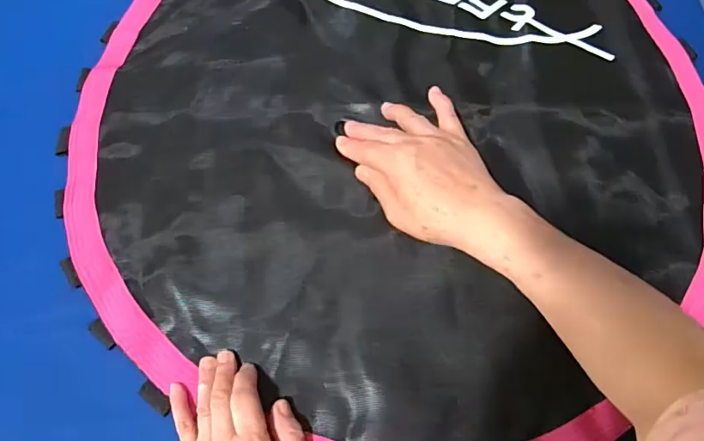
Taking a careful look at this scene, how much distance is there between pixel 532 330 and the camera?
427 millimetres

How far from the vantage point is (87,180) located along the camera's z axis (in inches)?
19.86

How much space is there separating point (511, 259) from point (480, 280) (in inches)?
2.99

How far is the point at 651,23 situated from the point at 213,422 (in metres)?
0.650

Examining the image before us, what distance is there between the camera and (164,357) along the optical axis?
438mm

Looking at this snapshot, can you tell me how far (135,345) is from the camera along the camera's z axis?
0.437 metres

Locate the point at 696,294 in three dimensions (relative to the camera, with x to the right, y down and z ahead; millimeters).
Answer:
(316, 68, 410)

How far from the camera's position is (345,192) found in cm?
48.1

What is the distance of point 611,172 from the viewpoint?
18.60 inches

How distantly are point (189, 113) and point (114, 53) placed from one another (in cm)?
14.5

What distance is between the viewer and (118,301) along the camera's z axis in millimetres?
450

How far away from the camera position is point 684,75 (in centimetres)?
52.5

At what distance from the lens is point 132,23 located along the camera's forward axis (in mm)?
565

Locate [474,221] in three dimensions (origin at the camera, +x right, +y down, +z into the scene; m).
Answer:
(0.092, 0.000, 0.391)

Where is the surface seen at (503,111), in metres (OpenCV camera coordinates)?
(0.153, -0.111, 0.515)

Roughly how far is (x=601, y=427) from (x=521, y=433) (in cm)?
7.3
